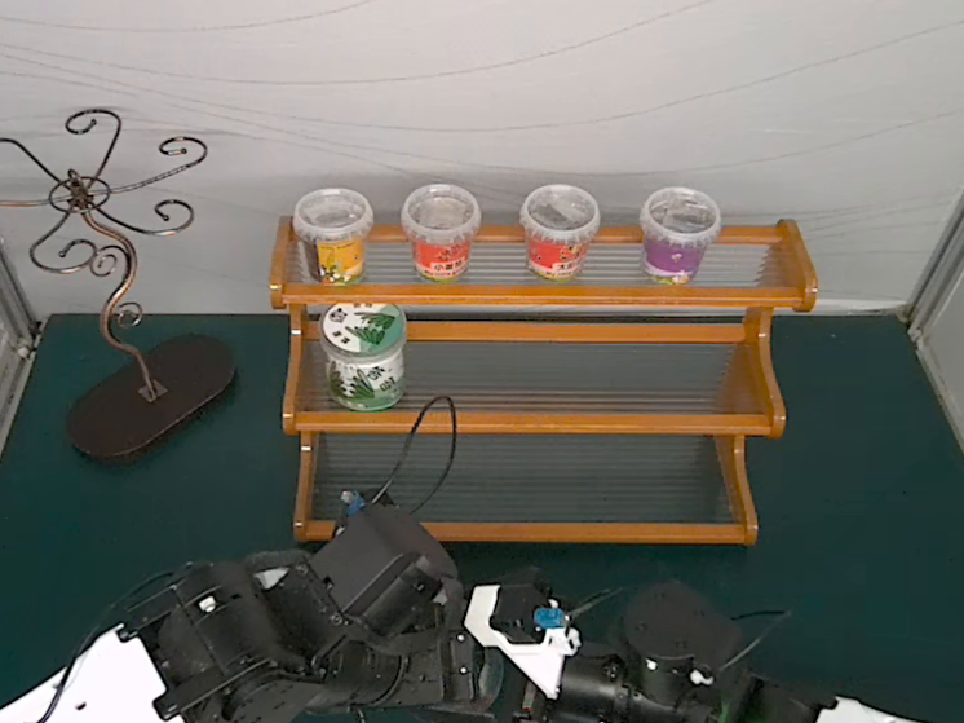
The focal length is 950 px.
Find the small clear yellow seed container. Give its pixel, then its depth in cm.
(334, 223), 82.8 cm
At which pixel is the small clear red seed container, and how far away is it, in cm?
(441, 221), 83.7 cm
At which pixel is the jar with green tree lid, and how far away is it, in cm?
(365, 340), 89.4 cm
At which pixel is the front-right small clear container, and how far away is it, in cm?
(679, 221), 84.2 cm
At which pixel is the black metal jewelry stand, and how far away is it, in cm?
(176, 377), 115.6 cm
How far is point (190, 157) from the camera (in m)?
0.932
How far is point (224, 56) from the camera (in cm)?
99.4
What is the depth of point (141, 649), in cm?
46.4
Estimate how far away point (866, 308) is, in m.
1.283
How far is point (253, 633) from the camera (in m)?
0.485
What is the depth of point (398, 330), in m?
0.911
